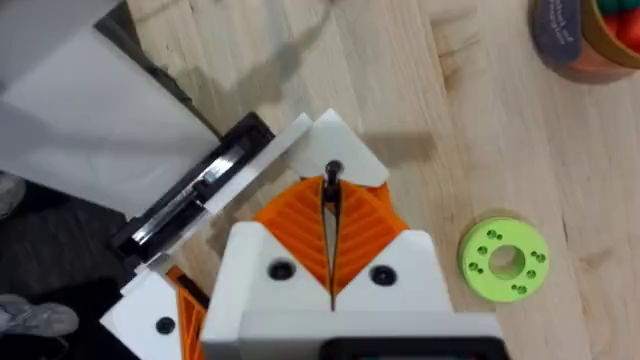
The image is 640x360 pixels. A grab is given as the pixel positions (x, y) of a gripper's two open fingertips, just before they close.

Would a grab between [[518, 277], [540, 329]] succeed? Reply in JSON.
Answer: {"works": false, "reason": "finger_hits_object"}

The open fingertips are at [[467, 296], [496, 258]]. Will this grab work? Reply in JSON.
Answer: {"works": true}

